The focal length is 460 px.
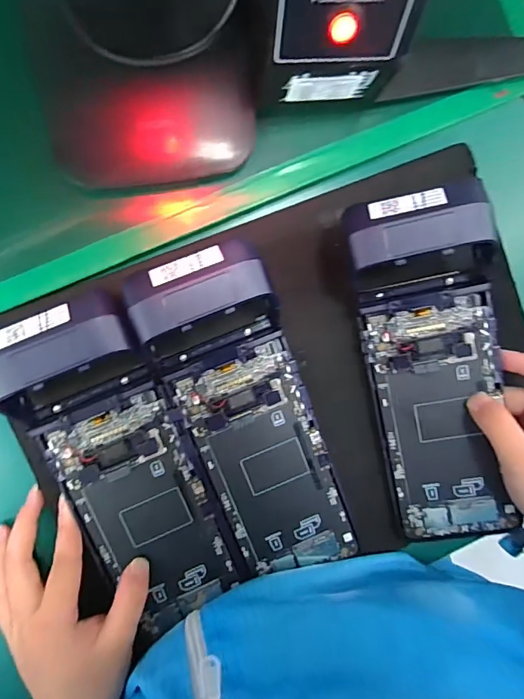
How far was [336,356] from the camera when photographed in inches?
12.48

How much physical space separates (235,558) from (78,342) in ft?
0.560

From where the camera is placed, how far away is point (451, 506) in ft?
0.984

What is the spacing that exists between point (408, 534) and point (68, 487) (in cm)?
22.3

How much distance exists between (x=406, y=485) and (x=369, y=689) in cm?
12.8

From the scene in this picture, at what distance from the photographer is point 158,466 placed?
28.4 centimetres

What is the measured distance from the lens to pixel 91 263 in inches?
11.00

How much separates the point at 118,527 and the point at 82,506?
2.6cm

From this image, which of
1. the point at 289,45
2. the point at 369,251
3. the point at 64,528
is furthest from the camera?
the point at 64,528

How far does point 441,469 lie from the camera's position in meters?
0.300

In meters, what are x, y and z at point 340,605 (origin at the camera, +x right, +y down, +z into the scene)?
(0.044, 0.144, 0.257)

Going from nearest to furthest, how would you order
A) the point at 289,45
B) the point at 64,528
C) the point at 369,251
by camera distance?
the point at 289,45, the point at 369,251, the point at 64,528

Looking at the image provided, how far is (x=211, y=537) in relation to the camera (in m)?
0.292

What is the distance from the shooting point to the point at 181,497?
28.7cm

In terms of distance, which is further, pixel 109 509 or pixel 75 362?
pixel 109 509

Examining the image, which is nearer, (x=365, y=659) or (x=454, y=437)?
(x=365, y=659)

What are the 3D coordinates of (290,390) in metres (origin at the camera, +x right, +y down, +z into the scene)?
(0.018, 0.026, 0.290)

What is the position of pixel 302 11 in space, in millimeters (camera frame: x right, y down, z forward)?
(18, -150, 202)

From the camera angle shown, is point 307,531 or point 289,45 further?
point 307,531

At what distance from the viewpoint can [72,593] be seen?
0.270m

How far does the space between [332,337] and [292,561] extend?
0.493 feet

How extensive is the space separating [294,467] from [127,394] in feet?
0.377

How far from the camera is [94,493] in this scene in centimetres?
28.1
